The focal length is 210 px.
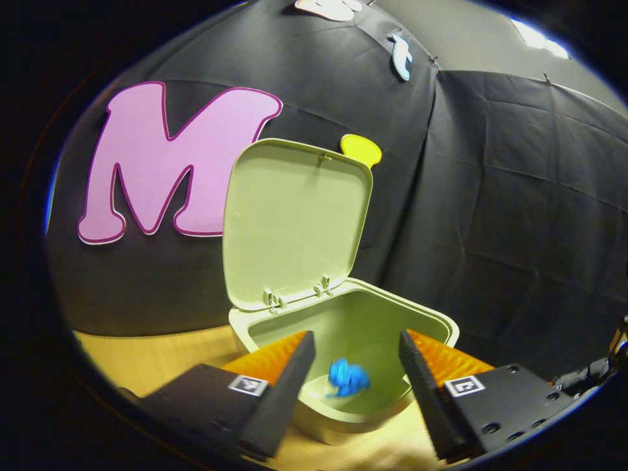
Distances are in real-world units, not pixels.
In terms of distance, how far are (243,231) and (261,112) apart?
29.5 centimetres

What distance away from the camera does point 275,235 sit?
0.223 metres

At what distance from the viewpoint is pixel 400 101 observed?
55.7 centimetres

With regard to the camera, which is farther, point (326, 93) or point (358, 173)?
point (326, 93)

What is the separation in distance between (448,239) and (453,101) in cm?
76.7

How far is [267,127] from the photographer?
13.85 inches

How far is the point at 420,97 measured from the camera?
618 mm

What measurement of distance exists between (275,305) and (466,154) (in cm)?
90.7

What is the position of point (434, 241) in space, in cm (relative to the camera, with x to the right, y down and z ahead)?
(48.7, 2.4, 75.3)

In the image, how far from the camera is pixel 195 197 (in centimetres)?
31.2

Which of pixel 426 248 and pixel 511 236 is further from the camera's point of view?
pixel 426 248

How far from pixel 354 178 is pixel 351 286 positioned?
18.5cm

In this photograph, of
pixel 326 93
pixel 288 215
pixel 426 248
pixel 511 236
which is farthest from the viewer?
pixel 426 248

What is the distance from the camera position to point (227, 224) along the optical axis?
18.0 cm

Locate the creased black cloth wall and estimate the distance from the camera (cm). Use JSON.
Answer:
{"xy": [524, 196], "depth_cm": 47.3}

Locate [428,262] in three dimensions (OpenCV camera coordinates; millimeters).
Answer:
(475, 129, 771)

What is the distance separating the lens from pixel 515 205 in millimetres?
488

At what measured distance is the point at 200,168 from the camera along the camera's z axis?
301 millimetres
